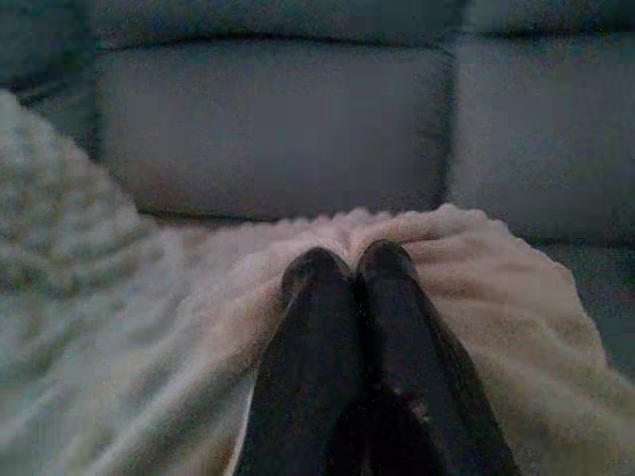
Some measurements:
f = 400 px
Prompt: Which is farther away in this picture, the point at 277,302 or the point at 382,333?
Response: the point at 277,302

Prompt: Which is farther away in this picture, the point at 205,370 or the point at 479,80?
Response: the point at 479,80

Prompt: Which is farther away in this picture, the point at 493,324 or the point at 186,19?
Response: the point at 186,19

